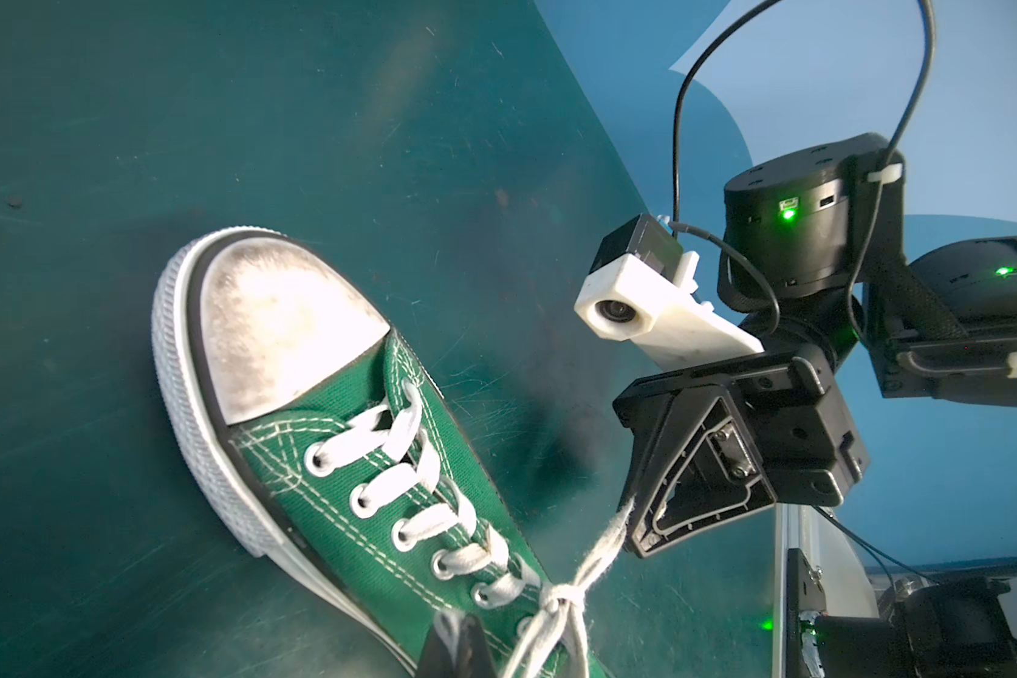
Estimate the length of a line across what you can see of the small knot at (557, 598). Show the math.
True span ≈ 1.4 cm
Endpoints: (539, 599), (585, 597)
Apparent span = √((585 − 539)² + (599 − 597)²) = 46 px
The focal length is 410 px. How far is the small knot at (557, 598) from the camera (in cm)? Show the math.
Depth = focal length × true span ÷ apparent span = 410 × 1.4 ÷ 46 = 12.5 cm
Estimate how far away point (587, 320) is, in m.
0.21
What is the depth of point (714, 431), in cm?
19.1
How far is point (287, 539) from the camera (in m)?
0.12
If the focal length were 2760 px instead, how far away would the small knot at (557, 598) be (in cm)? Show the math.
Depth = focal length × true span ÷ apparent span = 2760 × 1.4 ÷ 46 = 84.0 cm
